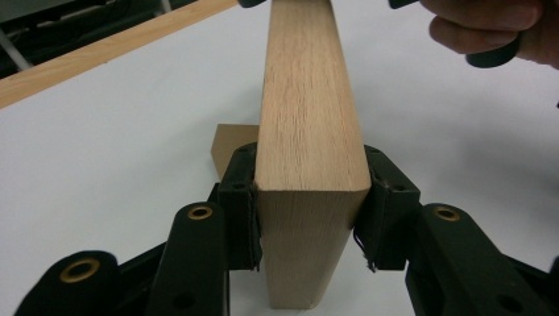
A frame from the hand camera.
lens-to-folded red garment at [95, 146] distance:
not visible
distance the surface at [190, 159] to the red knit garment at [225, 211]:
not in the image
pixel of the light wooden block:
[310, 132]
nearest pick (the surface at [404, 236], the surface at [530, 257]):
the surface at [404, 236]
